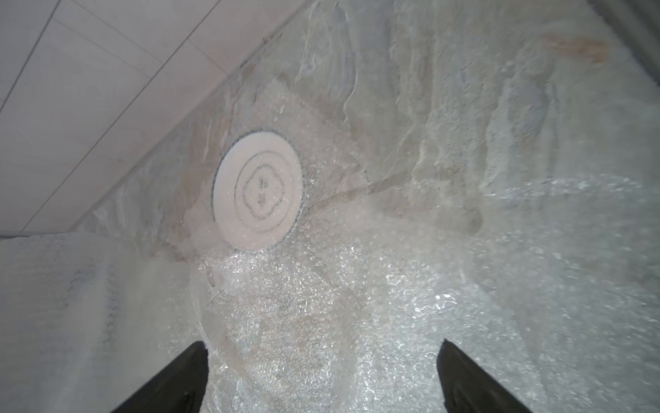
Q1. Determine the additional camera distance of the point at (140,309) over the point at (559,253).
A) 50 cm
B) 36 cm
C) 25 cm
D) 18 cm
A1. C)

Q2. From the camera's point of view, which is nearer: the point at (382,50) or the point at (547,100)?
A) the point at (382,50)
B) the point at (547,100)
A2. B)

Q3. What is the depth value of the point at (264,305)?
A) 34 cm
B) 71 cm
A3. A)

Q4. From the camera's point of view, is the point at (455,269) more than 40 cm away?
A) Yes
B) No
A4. B)

